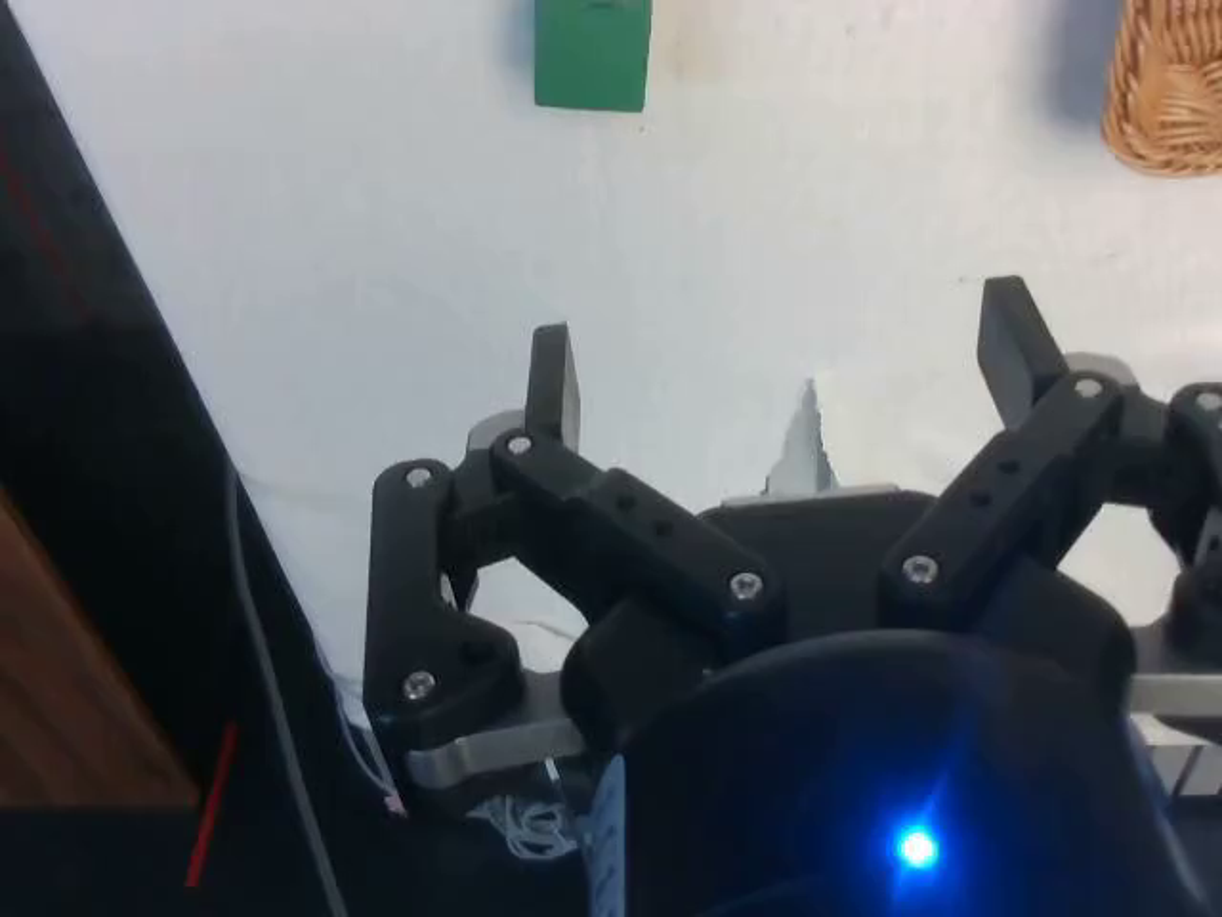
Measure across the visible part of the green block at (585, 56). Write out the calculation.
Actual span ~ 5.0 cm
Edge pixels: (531, 56), (648, 56)
Span in the image = 648 - 531 = 117 px
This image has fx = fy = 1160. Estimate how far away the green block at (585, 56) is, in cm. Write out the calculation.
Distance from the camera = focal length * actual span / span in the image = 1160 * 5.0 / 117 = 49.6 cm
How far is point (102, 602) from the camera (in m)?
1.452
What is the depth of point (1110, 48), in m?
0.543
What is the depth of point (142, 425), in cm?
156.9
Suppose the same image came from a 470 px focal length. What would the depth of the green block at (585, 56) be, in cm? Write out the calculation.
Distance from the camera = focal length * actual span / span in the image = 470 * 5.0 / 117 = 20.1 cm
